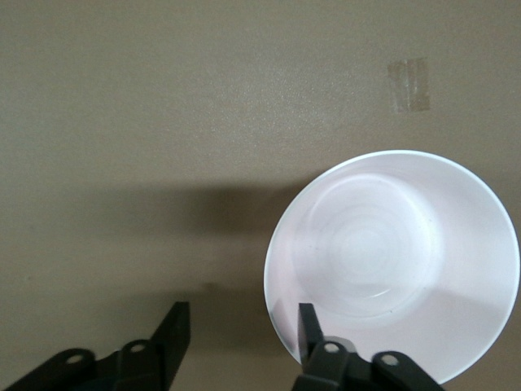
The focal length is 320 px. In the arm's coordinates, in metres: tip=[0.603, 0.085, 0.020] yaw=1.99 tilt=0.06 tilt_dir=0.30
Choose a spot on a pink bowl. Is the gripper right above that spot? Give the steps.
Pink bowl: pixel (391, 261)
Going straight down, the gripper lands at: (246, 293)
Gap right in the picture ≈ 0.086 m
Gap up in the picture ≈ 0.020 m
Picture right, in the arm's axes = (cos(yaw), sin(yaw)) = (cos(1.99), sin(1.99)) = (-0.407, 0.913)
Picture up, in the arm's axes = (-sin(yaw), cos(yaw)) = (-0.913, -0.407)
Move = gap right × picture right + gap up × picture up = 0.086 × (-0.407, 0.913) + 0.020 × (-0.913, -0.407) = (-0.053, 0.070) m
New position = tip + move = (0.603, 0.085) + (-0.053, 0.070) = (0.550, 0.155) m
Length of the move = √((-0.053)² + 0.070²) = 0.088 m
Lined up (within 0.02 m)? 0.088 ≥ 0.02, so no
